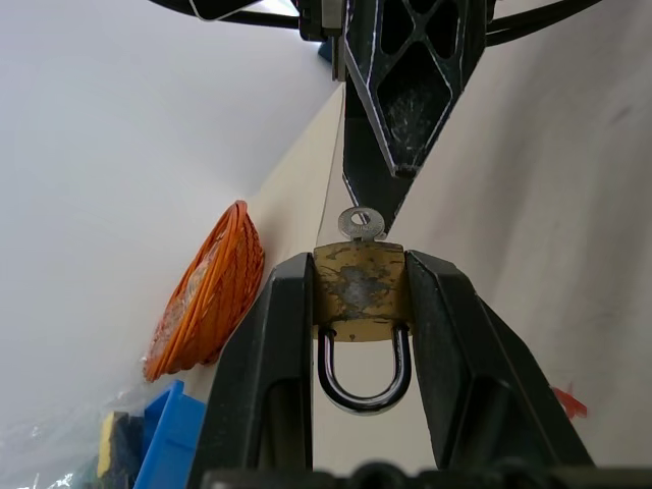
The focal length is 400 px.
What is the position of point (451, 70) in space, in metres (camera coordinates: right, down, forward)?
(0.025, -0.035, 0.079)

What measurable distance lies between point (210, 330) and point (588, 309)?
0.402m

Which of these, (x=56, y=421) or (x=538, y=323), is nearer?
(x=538, y=323)

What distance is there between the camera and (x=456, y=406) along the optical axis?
64 millimetres

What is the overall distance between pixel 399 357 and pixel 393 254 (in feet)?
0.079

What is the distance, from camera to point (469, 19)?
0.254 ft

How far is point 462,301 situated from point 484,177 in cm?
18.1

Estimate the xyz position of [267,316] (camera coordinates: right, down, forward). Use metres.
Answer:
(-0.010, 0.012, 0.071)

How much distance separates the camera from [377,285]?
0.297 feet

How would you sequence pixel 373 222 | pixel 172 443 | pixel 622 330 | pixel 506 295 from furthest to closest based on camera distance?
pixel 172 443 > pixel 506 295 > pixel 622 330 > pixel 373 222

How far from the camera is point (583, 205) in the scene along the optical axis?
0.168 m

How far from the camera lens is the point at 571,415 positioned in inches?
5.30

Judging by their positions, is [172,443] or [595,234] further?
[172,443]

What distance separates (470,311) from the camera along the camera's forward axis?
0.230 ft

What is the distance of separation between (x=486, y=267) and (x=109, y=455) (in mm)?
448

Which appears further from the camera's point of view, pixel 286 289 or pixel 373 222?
pixel 373 222

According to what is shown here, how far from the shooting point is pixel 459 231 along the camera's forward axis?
0.751ft

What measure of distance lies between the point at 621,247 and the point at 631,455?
0.071m

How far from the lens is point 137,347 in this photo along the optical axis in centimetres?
61.1

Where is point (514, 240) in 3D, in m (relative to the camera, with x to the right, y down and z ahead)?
(0.090, -0.003, 0.191)

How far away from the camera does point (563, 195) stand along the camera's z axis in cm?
17.9

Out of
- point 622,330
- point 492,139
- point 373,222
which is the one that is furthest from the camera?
point 492,139

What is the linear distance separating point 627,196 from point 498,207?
6.4 cm
